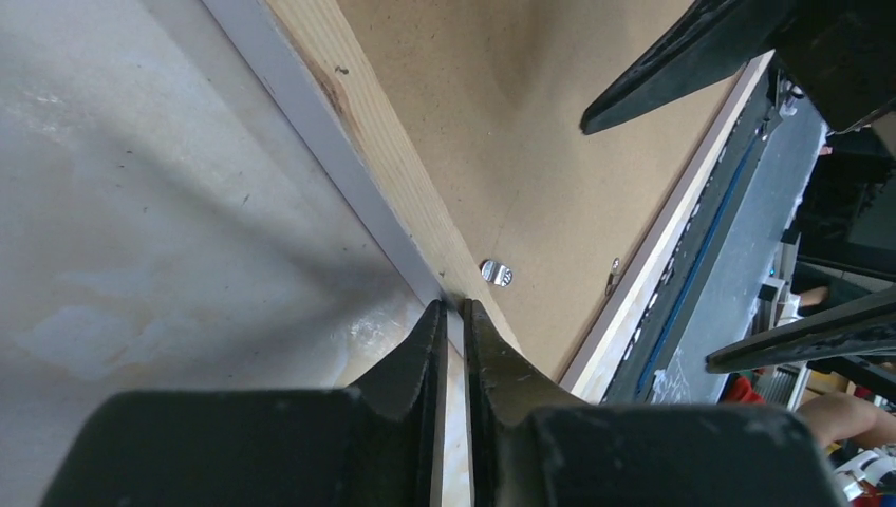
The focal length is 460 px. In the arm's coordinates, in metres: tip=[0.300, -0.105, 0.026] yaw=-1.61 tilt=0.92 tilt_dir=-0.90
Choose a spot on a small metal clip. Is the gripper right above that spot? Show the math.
Small metal clip: at (502, 279)
Spot straight below the gripper: (455, 312)
Offset right in the picture ≈ 0.041 m
Offset up in the picture ≈ -0.004 m
Picture right, in the arm's axes = (cos(yaw), sin(yaw)) = (cos(-1.61), sin(-1.61)) = (-0.039, -0.999)
Picture up, in the arm's axes = (-sin(yaw), cos(yaw)) = (0.999, -0.039)
Move = offset right × picture right + offset up × picture up = 0.041 × (-0.039, -0.999) + (-0.004) × (0.999, -0.039) = (-0.006, -0.041) m
Goal = tip + move = (0.300, -0.105) + (-0.006, -0.041) = (0.294, -0.146) m
Distance to move = √((-0.006)² + (-0.041)²) = 0.041 m
Lined up (within 0.02 m)? 0.041 ≥ 0.02, so no
